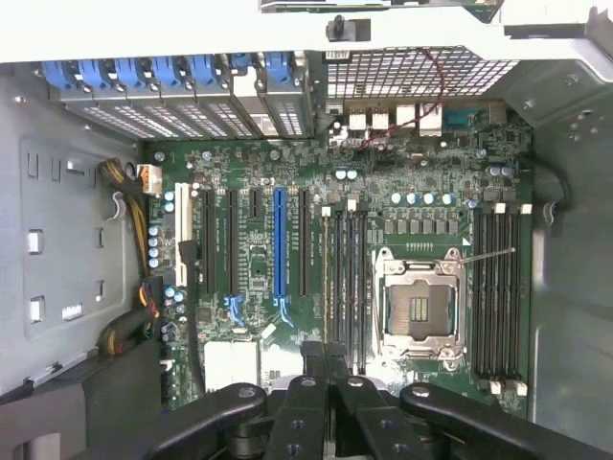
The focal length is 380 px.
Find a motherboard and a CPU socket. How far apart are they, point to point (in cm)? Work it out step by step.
Motherboard: at (384, 244), depth ≈ 31.5 cm
CPU socket: at (420, 294), depth ≈ 31.2 cm
Offset in the image plane ≈ 5.0 cm
Depth offset = 31.5 − 31.2 = 0.3 cm
Distance = √(offset in the image plane² + depth offset²) = √(5.0² + 0.3²) = 5.0 cm
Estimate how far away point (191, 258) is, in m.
0.306
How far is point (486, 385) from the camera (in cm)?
29.6
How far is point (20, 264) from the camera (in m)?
0.201
